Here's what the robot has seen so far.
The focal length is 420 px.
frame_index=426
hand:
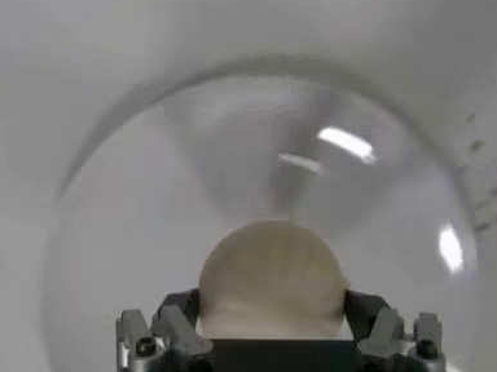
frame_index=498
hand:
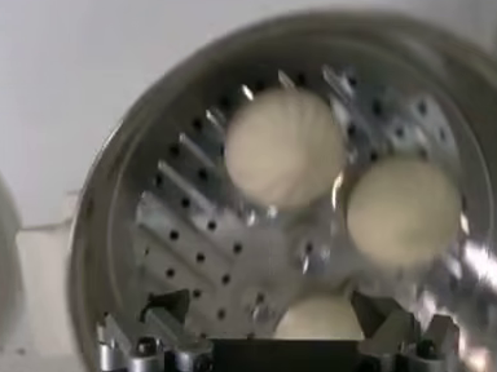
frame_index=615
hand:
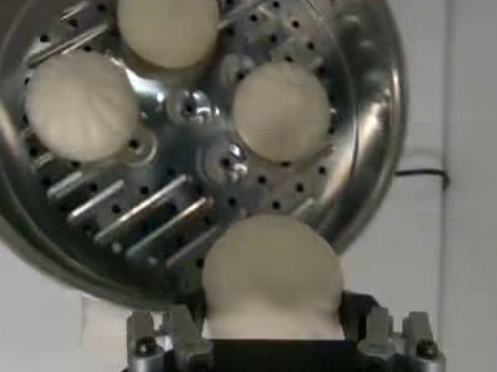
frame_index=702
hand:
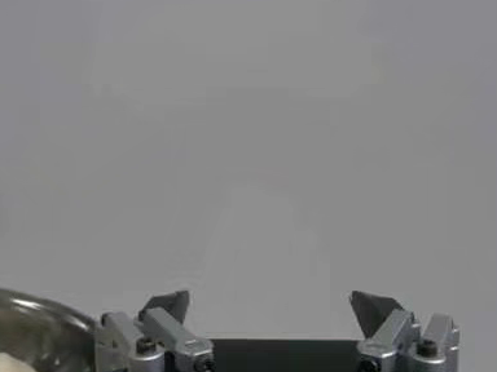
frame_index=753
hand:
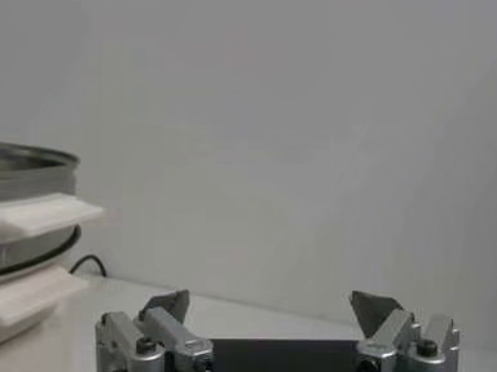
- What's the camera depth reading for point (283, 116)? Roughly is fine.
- ~0.58 m
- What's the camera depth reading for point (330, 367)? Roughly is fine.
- ~0.15 m
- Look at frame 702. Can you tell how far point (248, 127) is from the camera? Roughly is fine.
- ~0.55 m
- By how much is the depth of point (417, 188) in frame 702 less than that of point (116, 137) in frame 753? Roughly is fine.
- 0.23 m
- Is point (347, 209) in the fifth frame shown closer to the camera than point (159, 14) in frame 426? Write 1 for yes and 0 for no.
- 0
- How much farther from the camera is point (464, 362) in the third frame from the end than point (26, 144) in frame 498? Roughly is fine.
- 0.13 m
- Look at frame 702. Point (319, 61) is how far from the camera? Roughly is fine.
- ~0.51 m
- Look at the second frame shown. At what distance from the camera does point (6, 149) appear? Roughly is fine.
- ~0.31 m
